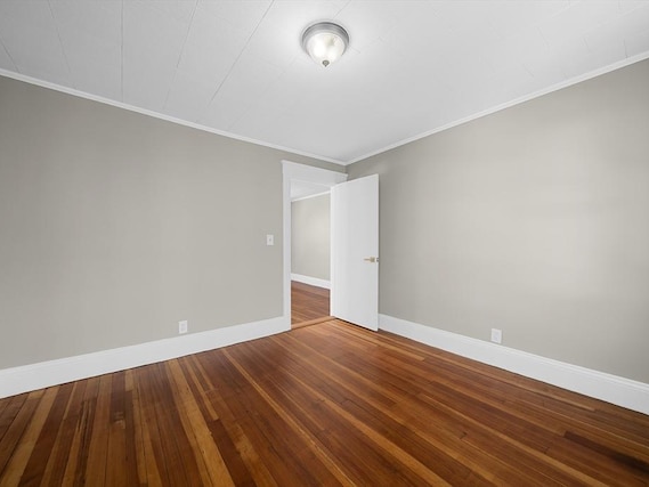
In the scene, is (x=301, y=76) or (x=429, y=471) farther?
(x=301, y=76)

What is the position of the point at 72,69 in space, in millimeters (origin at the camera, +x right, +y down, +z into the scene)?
(-1909, -1323, 1917)

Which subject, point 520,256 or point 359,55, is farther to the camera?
point 520,256

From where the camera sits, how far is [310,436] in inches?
62.5

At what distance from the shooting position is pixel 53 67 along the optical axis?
1.90 m

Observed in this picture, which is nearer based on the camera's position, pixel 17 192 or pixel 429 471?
pixel 429 471

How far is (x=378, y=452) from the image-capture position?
57.9 inches

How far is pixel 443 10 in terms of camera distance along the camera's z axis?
1428 millimetres

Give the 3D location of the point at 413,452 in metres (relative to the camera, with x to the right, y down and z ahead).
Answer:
(0.52, 1.21, 1.47)

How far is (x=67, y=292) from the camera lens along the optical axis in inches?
85.0

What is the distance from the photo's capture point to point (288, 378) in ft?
7.46

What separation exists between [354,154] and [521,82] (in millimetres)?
2080

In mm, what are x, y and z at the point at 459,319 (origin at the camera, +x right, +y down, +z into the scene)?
(1470, 833, 2771)

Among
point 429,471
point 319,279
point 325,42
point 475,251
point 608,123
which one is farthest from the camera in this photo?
point 319,279

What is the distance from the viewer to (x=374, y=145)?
136 inches

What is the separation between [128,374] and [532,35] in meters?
4.06

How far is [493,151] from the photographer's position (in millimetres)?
2528

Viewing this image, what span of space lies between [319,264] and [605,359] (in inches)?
215

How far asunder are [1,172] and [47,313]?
114 cm

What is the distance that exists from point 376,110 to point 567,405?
2913 mm

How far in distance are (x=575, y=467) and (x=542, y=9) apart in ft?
8.34

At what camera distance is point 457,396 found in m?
2.01

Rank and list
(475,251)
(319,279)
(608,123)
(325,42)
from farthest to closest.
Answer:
(319,279) > (475,251) > (608,123) > (325,42)
